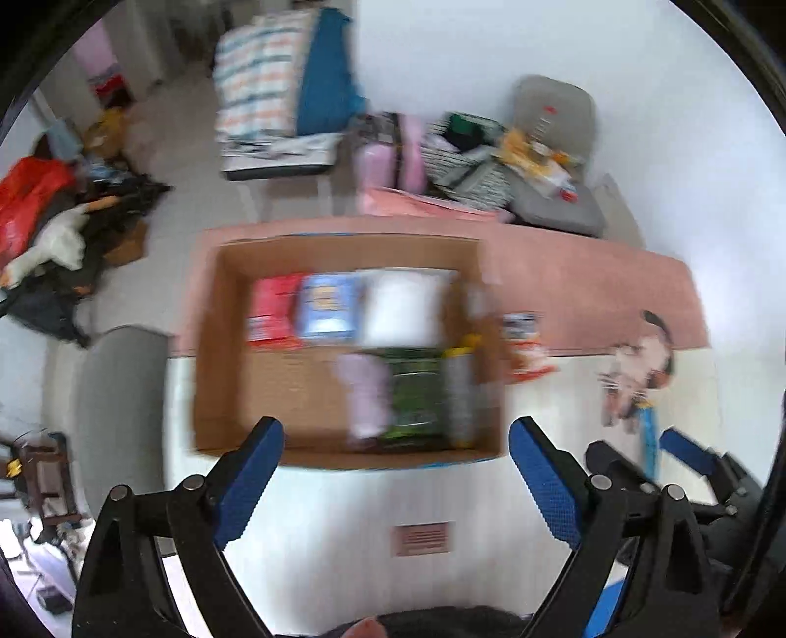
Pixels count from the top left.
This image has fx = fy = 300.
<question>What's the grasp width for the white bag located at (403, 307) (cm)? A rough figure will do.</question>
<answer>That'd be about 10 centimetres.</answer>
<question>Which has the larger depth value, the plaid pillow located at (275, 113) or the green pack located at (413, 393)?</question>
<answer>That would be the plaid pillow.</answer>
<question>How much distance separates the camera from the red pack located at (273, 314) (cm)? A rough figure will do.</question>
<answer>Somewhere near 37 centimetres.</answer>
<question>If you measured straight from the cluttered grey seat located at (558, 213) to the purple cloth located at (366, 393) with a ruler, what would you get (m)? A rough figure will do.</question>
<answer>About 0.96 metres apart.</answer>
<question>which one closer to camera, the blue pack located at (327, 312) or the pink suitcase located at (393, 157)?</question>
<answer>The blue pack is nearer the lens.</answer>
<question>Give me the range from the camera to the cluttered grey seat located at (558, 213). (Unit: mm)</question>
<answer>The camera is 896 millimetres from the cluttered grey seat located at (558, 213).</answer>
